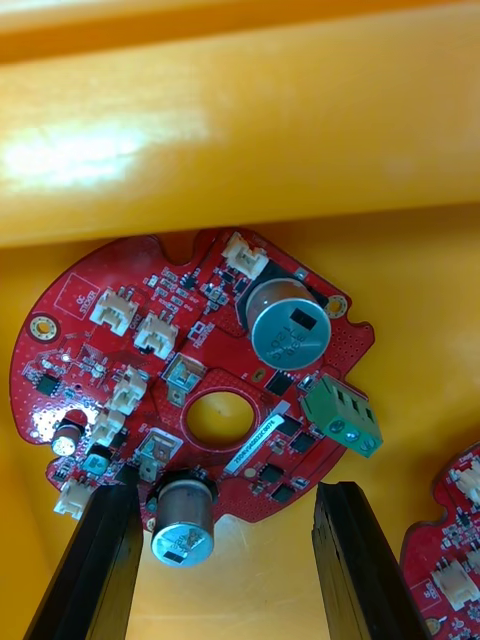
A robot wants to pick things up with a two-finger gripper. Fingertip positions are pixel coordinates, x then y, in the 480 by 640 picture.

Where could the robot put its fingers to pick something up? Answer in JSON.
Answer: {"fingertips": [[303, 449], [380, 358]]}

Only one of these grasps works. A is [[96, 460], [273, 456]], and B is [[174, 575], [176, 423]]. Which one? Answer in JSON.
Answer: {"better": "B", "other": "slips"}

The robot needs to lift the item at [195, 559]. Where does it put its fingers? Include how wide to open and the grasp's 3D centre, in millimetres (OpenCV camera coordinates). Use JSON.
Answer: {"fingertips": [[115, 505], [252, 506]], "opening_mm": 38, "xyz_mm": [-13, 55, 109]}

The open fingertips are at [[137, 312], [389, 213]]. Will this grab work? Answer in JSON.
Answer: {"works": false, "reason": "blocked"}

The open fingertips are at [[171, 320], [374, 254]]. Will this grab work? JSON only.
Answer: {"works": true}

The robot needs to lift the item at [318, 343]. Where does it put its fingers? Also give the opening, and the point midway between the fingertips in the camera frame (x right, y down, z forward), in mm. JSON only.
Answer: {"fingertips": [[163, 303], [374, 281]], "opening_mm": 48, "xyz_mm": [9, -4, 89]}

